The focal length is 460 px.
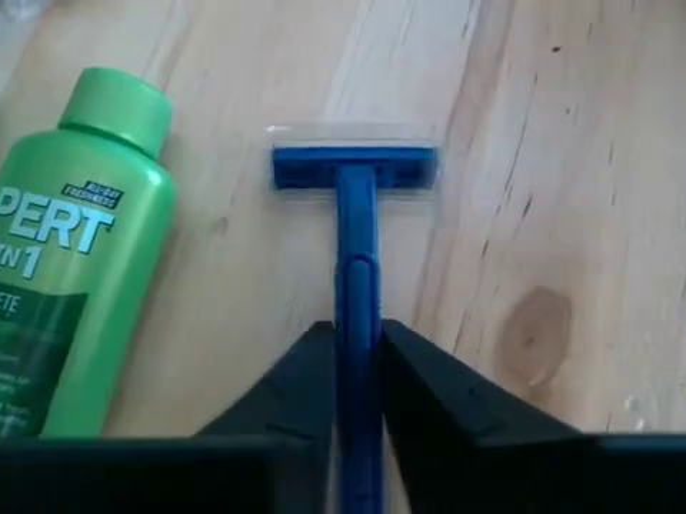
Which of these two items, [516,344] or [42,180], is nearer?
[42,180]

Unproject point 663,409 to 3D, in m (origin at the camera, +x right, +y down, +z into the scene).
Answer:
(0.074, 0.035, 0.111)

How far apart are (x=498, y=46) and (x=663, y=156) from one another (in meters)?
0.053

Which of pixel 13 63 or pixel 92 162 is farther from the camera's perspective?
pixel 13 63

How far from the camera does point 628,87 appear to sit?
13.0cm

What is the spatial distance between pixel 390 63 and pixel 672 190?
8.1cm

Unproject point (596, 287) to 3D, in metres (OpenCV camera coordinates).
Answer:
(0.062, 0.008, 0.117)

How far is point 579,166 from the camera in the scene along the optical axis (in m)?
0.124

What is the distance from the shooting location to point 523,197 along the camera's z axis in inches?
4.77

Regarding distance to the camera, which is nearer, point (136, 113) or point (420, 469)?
point (420, 469)

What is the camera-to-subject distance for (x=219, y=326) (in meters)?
0.109

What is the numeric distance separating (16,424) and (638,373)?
5.25 inches

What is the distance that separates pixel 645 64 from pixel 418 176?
0.075 meters

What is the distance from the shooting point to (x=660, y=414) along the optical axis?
0.362 feet

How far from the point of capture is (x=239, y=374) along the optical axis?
107mm

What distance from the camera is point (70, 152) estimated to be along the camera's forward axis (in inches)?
3.74

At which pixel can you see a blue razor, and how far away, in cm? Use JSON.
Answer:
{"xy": [355, 186], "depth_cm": 10.9}

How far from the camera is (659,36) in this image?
13.5 cm
